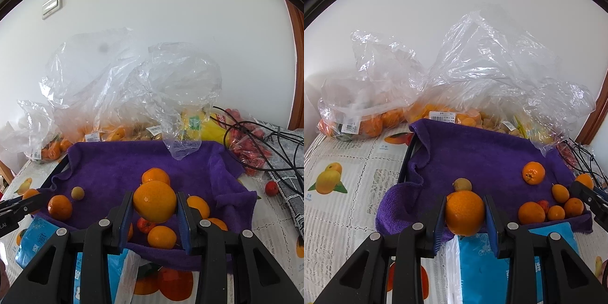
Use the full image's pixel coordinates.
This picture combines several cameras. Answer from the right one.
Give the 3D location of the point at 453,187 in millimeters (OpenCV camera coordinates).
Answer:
(-4, 52, 206)

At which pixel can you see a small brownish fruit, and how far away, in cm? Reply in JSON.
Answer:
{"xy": [462, 184], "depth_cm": 18.9}

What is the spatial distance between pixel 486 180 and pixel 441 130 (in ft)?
0.416

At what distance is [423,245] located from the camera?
0.063 metres

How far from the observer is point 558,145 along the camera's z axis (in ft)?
1.090

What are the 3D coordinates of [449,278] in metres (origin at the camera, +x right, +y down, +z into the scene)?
(-0.008, 0.122, 0.099)

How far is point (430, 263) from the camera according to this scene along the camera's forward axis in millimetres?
122

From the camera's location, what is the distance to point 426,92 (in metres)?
0.182

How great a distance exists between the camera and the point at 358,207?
0.149 m

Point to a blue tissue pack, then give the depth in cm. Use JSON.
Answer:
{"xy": [490, 262], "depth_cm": 8.6}

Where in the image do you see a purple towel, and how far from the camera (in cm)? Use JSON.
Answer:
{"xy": [479, 152], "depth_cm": 28.3}

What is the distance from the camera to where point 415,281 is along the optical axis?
0.038 m

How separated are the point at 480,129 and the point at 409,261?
10.57 inches

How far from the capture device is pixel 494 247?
0.066 meters

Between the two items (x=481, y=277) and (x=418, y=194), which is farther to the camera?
(x=418, y=194)

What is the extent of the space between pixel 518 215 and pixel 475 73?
7.52 inches

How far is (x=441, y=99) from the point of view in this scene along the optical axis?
0.262m

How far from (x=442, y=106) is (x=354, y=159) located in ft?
0.638

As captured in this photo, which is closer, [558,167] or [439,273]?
[439,273]

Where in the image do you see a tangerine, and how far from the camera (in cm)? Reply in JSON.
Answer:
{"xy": [534, 173], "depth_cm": 22.3}

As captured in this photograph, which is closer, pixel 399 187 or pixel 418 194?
pixel 399 187
